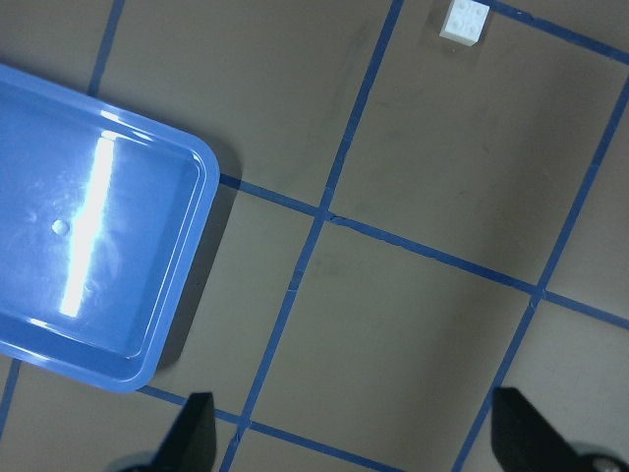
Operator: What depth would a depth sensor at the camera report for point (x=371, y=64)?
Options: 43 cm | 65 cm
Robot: 43 cm
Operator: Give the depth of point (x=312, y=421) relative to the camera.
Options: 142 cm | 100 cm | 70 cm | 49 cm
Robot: 49 cm
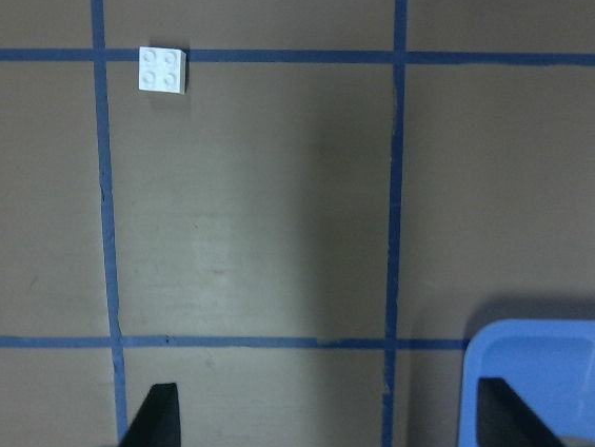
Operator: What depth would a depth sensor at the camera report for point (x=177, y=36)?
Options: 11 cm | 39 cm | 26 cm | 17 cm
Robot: 39 cm
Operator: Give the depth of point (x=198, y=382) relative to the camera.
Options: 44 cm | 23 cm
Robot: 44 cm
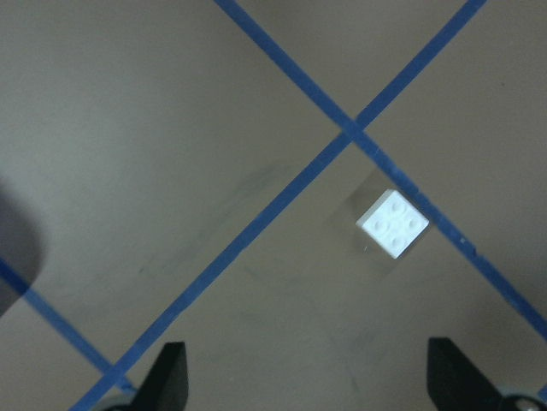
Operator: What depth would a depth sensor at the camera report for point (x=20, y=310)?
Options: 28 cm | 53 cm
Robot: 28 cm
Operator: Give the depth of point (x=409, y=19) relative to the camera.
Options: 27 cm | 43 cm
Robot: 27 cm
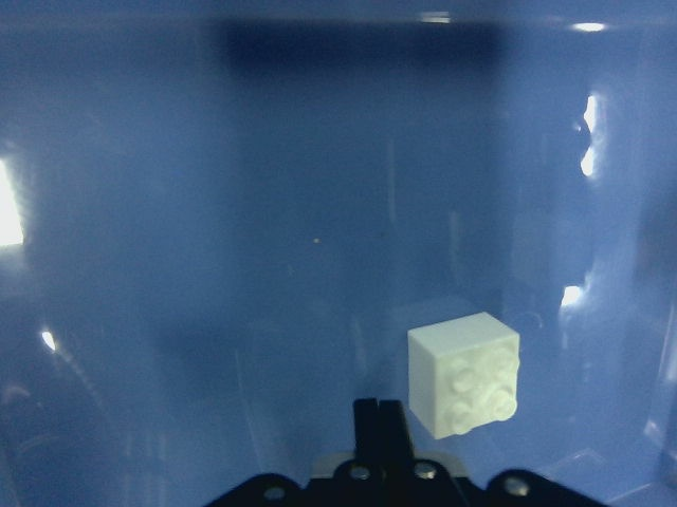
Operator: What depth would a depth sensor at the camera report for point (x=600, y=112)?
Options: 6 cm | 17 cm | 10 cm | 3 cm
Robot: 17 cm
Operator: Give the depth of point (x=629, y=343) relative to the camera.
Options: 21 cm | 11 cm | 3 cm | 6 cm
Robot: 21 cm
